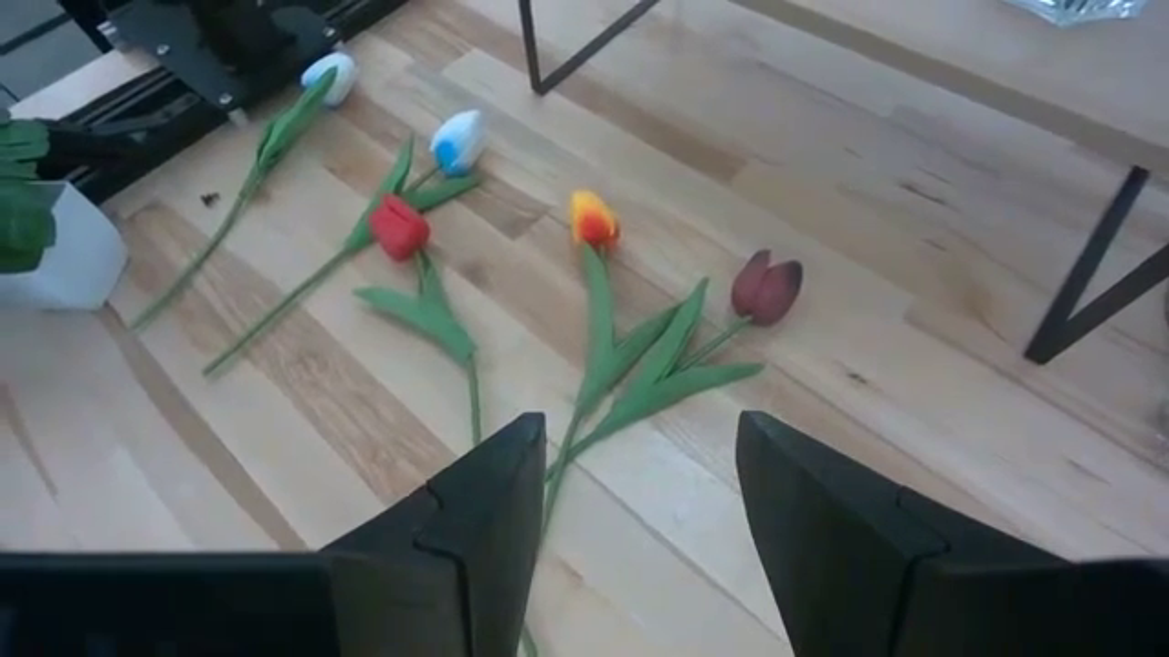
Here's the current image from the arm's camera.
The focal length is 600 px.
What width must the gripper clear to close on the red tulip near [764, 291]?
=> approx. 3.6 centimetres
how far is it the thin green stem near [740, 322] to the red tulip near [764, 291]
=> approx. 3.2 centimetres
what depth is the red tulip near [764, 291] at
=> approx. 35.1 centimetres
